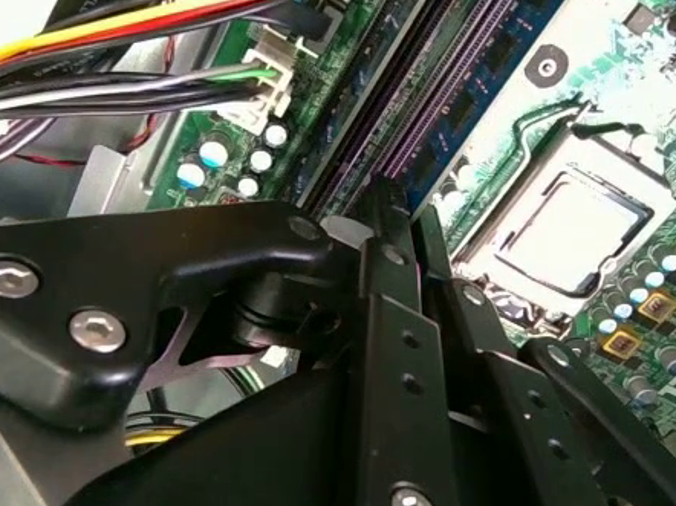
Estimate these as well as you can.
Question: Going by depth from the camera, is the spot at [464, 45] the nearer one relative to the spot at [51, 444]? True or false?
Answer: false

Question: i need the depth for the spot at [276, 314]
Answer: 11.3 cm

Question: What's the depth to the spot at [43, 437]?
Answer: 7.0 cm

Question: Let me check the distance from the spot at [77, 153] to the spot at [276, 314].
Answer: 11.5 cm

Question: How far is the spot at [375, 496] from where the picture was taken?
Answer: 6.5 cm

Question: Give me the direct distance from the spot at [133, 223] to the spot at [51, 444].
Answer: 3.7 cm

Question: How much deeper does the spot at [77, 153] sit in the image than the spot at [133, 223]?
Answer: 9.7 cm

